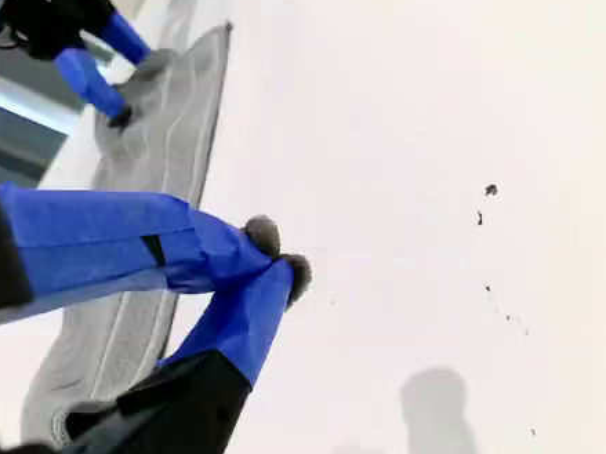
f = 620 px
**Question:** If you stretched a string from the towel @ <167, 134> straight to point <220, 138>, how long would it be? No need to be exact. Tell me briefly.
**Answer:** Straight line: 0.09 m.

**Question:** If you stretched a string from point <539, 47> straight to point <489, 399>, how long would it be? No need to be exact. Tell me briefly.
**Answer:** Straight line: 0.10 m.

**Question:** If you stretched a string from point <359, 232> straight to point <583, 167>, how long would it be? No need to be exact. Tell me briefly.
**Answer:** Straight line: 0.08 m.

**Question:** If you stretched a string from point <537, 447> straight to point <242, 50>, how long would it be? No need to be exact. Tell me briefly.
**Answer:** Straight line: 0.32 m.

**Question:** So how far away from us is point <359, 232> in this picture? No need to be exact. Tell me briefly.
**Answer:** Approximately 0.22 m.

**Question:** When you look at this picture and think about how far things are from the camera, which would you say is nearer, the towel @ <167, 134> or point <220, 138>? Tell me briefly.
**Answer:** Point <220, 138>, by the look of it.

